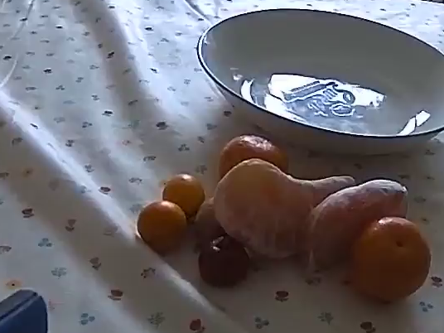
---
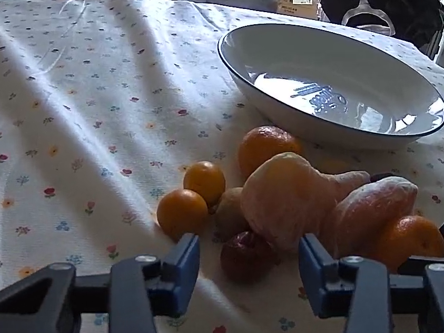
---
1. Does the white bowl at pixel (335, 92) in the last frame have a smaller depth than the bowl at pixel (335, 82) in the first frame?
Yes
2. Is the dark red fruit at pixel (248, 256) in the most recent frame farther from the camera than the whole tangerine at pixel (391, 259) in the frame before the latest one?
No
